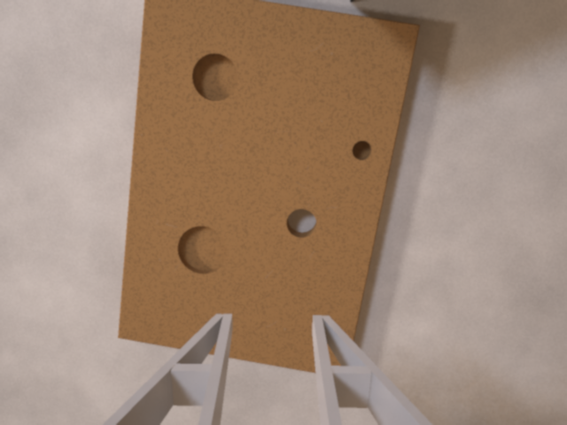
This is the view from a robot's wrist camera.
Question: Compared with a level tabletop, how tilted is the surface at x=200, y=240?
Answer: 0 degrees

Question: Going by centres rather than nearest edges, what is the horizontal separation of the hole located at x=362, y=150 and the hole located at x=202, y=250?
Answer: 79 mm

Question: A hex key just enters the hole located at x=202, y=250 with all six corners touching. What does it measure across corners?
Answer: 21 mm

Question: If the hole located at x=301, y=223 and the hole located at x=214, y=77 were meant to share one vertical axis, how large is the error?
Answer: 68 mm

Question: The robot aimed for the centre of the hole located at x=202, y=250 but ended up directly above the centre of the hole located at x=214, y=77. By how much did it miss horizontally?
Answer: 72 mm

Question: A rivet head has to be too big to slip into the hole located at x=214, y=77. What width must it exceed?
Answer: 18 mm

